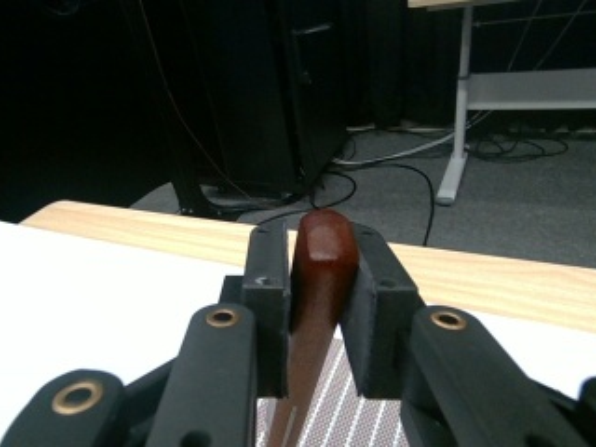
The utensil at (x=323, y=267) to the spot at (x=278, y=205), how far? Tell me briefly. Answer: Around 1.68 metres, point to point.
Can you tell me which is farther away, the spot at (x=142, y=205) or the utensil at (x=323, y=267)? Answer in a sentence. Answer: The spot at (x=142, y=205) is more distant.
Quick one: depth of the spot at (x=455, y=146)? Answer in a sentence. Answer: It's about 1.83 metres away.
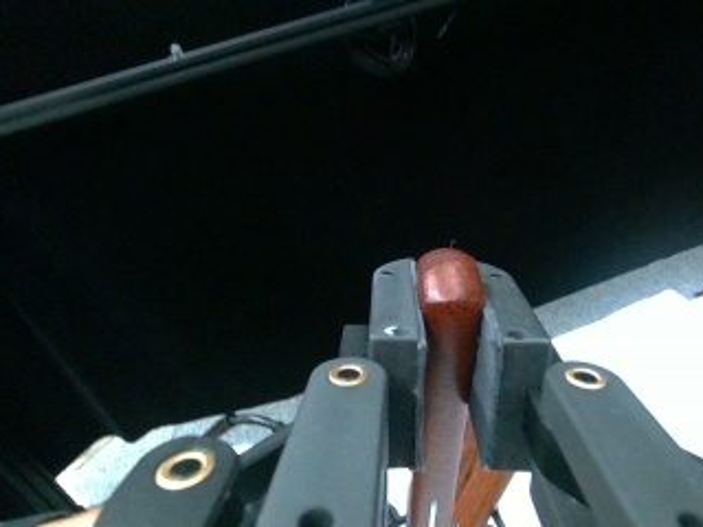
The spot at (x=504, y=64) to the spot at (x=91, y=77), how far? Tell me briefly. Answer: Around 0.77 metres, point to point.
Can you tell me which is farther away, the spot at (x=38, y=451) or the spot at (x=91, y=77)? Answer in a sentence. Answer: The spot at (x=38, y=451) is more distant.
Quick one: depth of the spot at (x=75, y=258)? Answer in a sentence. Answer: It's about 1.05 metres away.
